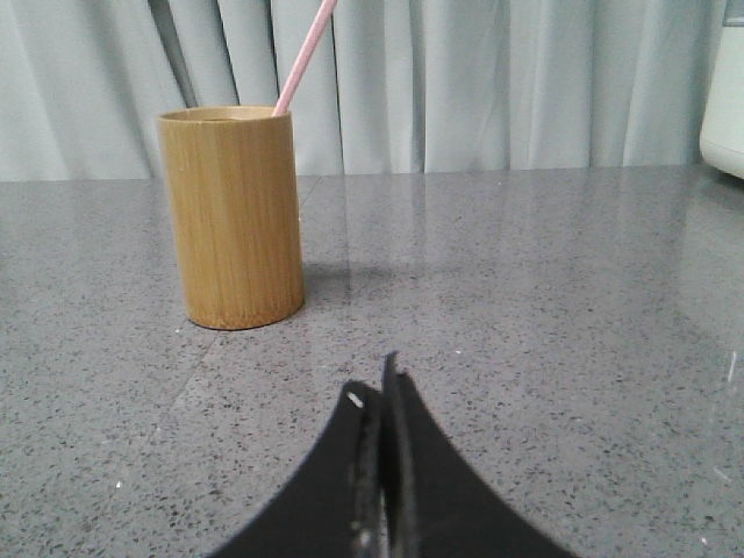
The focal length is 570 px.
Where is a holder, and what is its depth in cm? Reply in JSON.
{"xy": [234, 216], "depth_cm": 33.9}
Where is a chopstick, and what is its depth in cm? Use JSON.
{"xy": [303, 54], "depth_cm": 33.9}
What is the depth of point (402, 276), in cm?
44.0
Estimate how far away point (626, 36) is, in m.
0.679
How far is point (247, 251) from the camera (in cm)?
34.9
